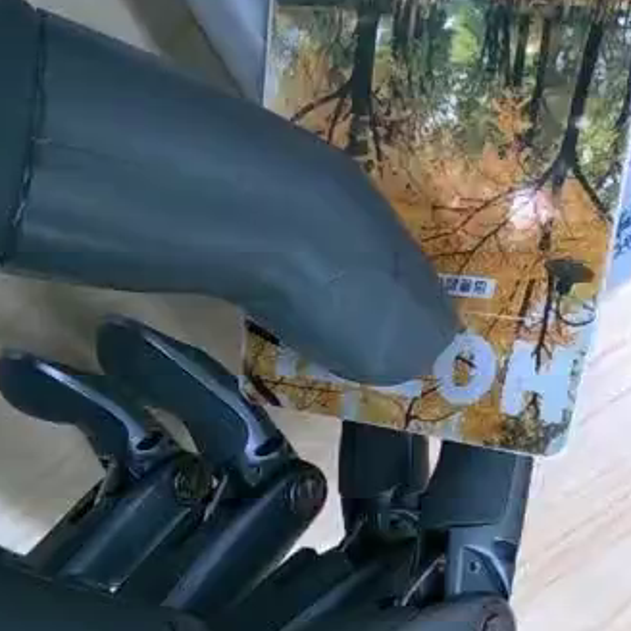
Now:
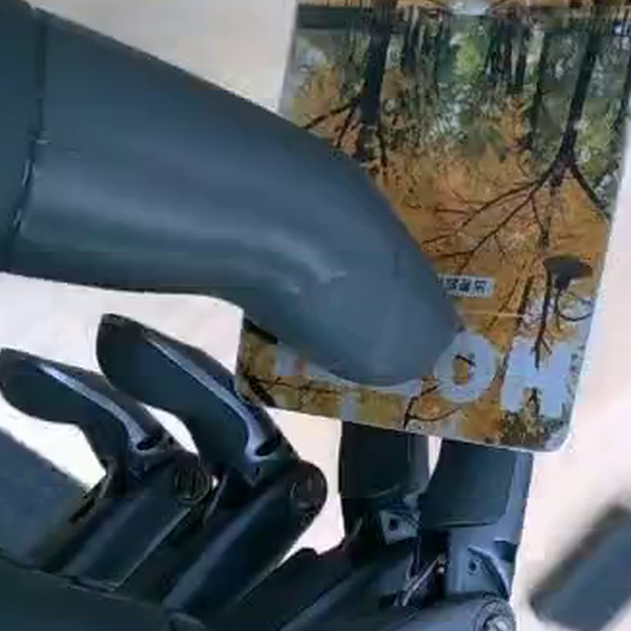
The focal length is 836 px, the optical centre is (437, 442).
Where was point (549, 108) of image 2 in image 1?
moved
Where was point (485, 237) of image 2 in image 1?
moved
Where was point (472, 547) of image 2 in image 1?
moved
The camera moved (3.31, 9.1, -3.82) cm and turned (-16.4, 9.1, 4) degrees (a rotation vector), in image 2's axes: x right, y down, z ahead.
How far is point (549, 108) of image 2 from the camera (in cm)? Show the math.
Same point in image 1: it moved, so can't triangulate
Depth by eye ~ 11.7 cm
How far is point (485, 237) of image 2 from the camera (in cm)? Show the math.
Same point in image 1: it moved, so can't triangulate
Depth by eye ~ 12.2 cm
